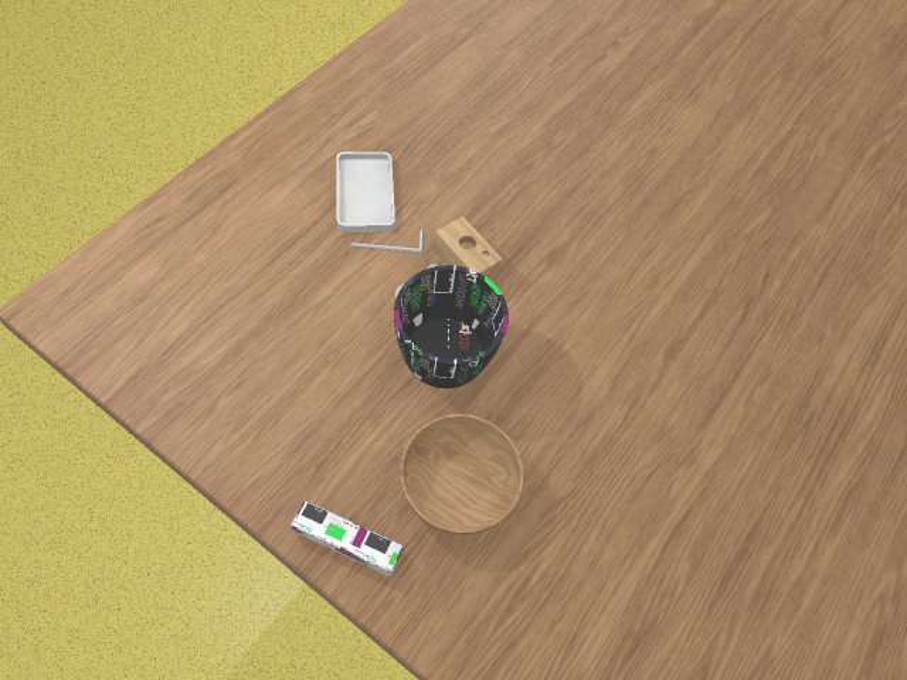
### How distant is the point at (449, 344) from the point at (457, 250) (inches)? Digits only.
3.7

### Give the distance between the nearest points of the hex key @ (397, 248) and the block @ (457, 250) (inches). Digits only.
0.4

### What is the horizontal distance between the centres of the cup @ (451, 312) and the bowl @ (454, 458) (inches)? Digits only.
5.1

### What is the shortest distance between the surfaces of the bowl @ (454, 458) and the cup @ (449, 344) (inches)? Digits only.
1.3

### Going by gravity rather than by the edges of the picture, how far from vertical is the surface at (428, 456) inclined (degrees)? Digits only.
61

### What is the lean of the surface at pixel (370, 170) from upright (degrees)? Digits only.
90

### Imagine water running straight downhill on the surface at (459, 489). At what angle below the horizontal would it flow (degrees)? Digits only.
0

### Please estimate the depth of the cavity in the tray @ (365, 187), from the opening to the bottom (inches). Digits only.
0.3

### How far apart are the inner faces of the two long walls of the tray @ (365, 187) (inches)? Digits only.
2.1

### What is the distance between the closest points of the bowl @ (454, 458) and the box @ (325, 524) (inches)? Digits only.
1.0

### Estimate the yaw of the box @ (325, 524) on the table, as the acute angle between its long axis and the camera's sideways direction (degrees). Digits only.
23

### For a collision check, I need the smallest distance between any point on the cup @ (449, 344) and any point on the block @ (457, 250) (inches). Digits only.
0.9

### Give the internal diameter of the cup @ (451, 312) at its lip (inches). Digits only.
3.6

